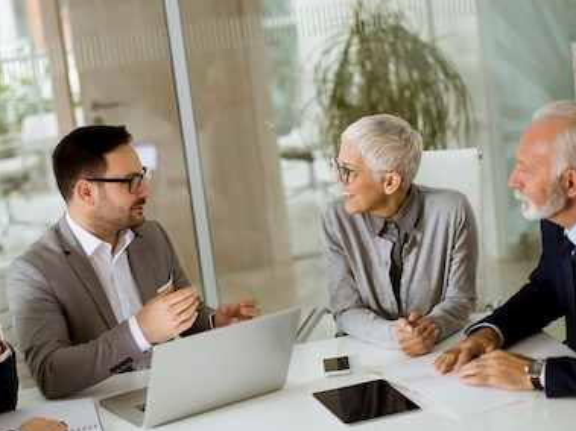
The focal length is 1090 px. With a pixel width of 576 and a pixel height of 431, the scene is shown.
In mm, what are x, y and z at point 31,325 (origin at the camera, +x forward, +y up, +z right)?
(2723, -278, -647)

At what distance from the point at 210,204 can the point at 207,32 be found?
75cm

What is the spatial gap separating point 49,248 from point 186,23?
6.74 ft

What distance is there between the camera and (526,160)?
2.59m

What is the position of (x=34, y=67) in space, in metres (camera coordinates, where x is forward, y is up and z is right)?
(4.53, 0.62, -1.06)

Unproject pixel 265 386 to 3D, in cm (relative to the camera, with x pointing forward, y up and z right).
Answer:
(242, -38, -5)

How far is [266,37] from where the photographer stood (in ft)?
15.7

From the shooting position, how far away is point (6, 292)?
2.88 metres

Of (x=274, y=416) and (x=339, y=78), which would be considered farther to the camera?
(x=339, y=78)

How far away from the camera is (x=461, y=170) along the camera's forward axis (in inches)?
138

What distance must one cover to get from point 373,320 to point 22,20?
7.86 ft

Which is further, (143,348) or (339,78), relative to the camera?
(339,78)

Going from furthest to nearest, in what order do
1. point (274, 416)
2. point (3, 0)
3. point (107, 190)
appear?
point (3, 0), point (107, 190), point (274, 416)

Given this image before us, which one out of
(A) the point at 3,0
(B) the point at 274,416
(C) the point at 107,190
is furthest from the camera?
(A) the point at 3,0

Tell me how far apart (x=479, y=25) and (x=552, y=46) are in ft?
1.23

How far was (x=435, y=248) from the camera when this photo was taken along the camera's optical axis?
10.0 ft

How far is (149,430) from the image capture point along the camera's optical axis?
2292mm

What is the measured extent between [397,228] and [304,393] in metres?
0.80

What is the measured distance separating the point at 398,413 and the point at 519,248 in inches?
124

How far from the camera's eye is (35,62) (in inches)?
178

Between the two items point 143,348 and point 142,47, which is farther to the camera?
point 142,47

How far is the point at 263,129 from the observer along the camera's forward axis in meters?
4.86

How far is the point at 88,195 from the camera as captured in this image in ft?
9.62
